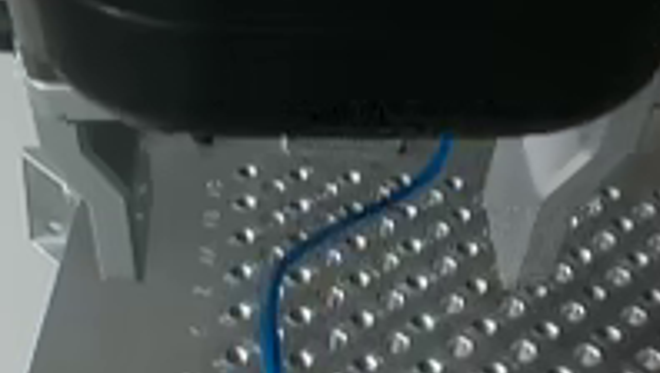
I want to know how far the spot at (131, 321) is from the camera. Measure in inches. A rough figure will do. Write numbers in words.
thirteen inches
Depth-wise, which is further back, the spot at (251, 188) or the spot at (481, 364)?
the spot at (251, 188)
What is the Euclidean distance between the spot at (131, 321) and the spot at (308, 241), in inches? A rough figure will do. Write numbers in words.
three inches
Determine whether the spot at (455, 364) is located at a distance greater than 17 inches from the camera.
no
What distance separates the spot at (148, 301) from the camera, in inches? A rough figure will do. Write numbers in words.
thirteen inches
